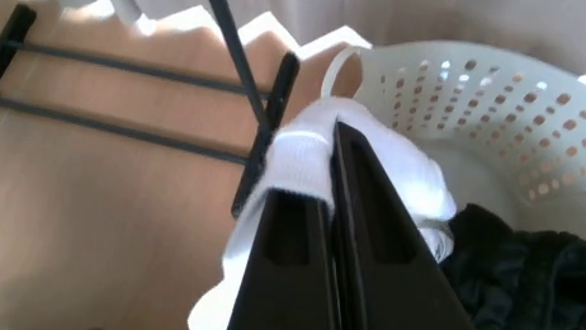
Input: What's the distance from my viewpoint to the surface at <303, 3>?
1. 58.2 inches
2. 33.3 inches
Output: 2
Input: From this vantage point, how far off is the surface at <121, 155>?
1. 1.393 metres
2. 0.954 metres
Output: 2
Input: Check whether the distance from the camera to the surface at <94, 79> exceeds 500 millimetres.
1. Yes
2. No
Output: 1
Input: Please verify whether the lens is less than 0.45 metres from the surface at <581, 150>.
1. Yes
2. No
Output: 2
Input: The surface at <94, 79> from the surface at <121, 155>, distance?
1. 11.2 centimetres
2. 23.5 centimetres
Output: 2
